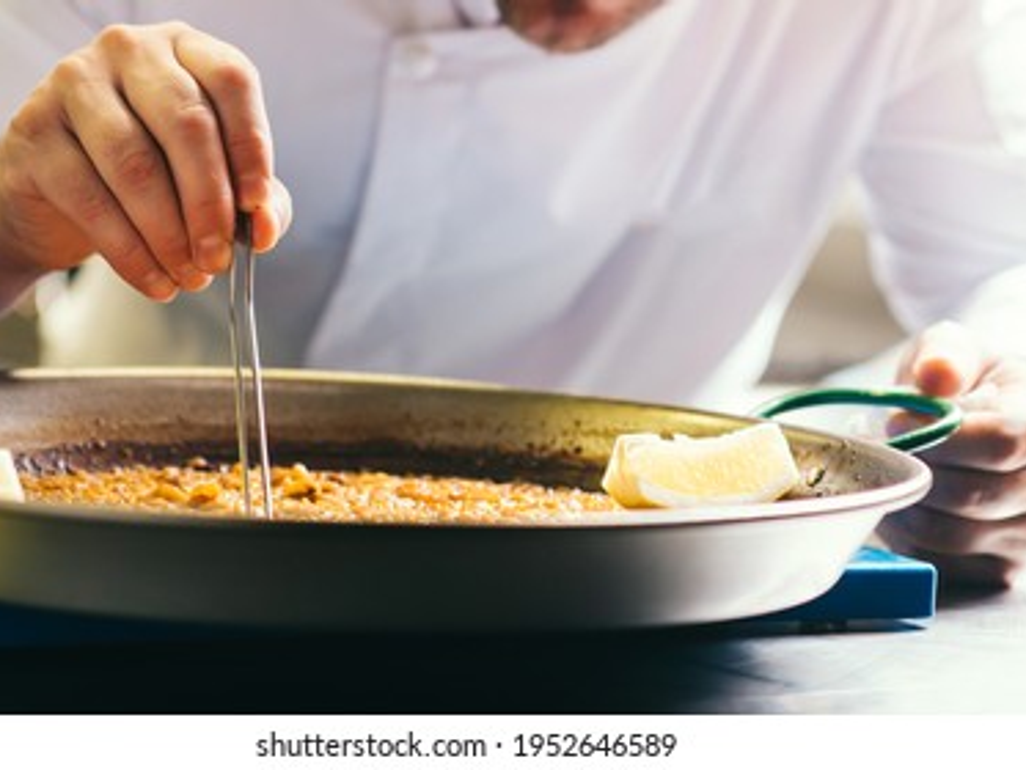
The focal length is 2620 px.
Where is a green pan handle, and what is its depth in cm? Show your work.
Position in the image: (876, 400)
Endpoints: (760, 405), (958, 422)
Size in the image = √((958 - 760)² + (422 - 405)²) = 199 px
Physical size ≈ 7.4 cm
Distance = focal length · physical size / size in the image = 2620 · 7.4 / 199 = 97.4 cm
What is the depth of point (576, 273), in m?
1.484
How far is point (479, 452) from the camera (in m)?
1.093
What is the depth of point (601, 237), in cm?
147.5
